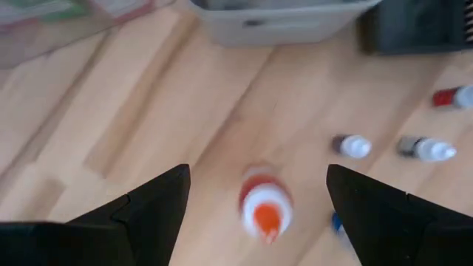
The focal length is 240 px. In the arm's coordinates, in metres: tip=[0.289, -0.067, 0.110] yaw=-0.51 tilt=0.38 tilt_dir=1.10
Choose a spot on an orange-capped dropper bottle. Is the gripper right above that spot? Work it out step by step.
Orange-capped dropper bottle: at (264, 202)
Where the gripper would land: (251, 159)
Offset right in the picture ≈ 0.004 m
Offset up in the picture ≈ -0.019 m
Picture right, in the arm's axes = (cos(yaw), sin(yaw)) = (cos(-0.51), sin(-0.51)) = (0.873, -0.488)
Picture up, in the arm's axes = (-sin(yaw), cos(yaw)) = (0.488, 0.873)
Move = offset right × picture right + offset up × picture up = 0.004 × (0.873, -0.488) + (-0.019) × (0.488, 0.873) = (-0.006, -0.019) m
Goal = tip + move = (0.289, -0.067) + (-0.006, -0.019) = (0.283, -0.086) m
Distance to move = √((-0.006)² + (-0.019)²) = 0.01992 m
Lined up (within 0.02 m)? 0.01992 < 0.02, so yes
